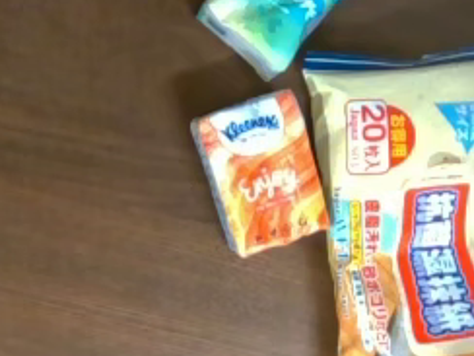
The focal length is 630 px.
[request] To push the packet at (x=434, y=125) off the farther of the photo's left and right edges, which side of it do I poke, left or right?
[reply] Right.
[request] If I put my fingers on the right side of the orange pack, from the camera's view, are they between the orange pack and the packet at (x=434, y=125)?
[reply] Yes.
